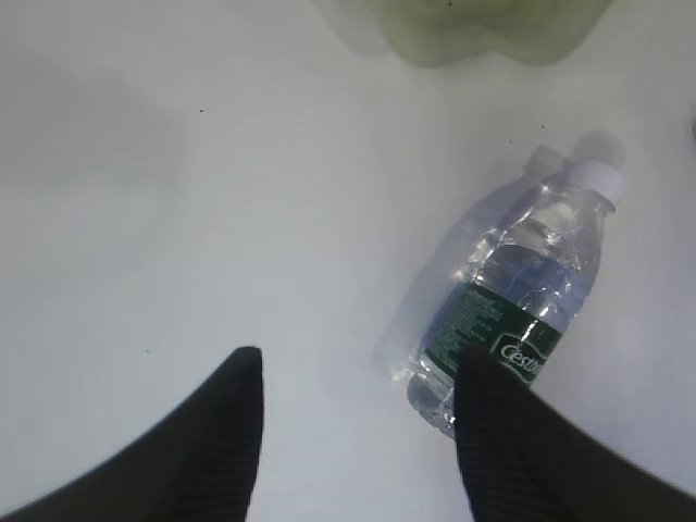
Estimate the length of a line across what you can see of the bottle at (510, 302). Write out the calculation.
True size ≈ 17.6 cm
Edges: (432, 424), (601, 163)
Size in pixels = √((601 − 432)² + (424 − 163)²) = 311 px
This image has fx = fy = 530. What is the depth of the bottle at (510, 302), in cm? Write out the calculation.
Depth = focal length × true size ÷ size in pixels = 530 × 17.6 ÷ 311 = 30.0 cm
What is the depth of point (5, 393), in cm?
36.5
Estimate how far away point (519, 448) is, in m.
0.082
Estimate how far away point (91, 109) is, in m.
0.352
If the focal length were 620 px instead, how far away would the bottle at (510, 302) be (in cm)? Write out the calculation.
Depth = focal length × true size ÷ size in pixels = 620 × 17.6 ÷ 311 = 35.1 cm
